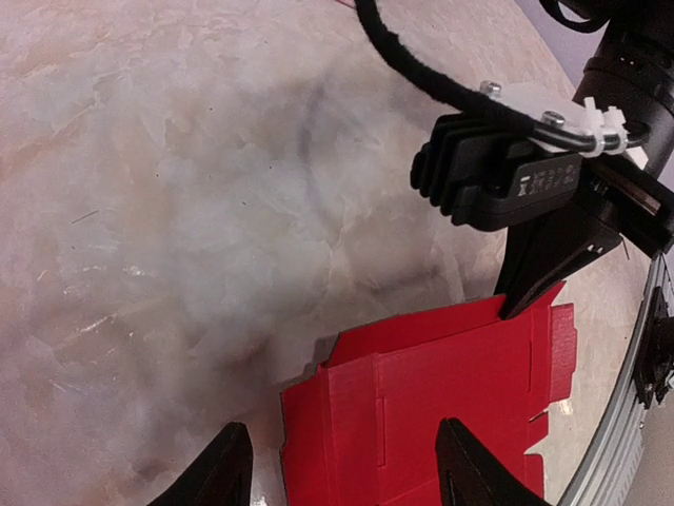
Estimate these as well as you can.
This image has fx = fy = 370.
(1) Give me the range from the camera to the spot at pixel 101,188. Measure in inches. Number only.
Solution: 5.3
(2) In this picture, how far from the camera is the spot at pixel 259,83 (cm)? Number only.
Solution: 18.2
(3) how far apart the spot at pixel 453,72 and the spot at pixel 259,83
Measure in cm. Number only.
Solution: 17.3
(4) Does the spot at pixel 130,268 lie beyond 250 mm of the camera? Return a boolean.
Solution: false
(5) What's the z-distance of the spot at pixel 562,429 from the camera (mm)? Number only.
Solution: 235
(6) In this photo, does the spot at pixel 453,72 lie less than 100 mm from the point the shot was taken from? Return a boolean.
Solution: false
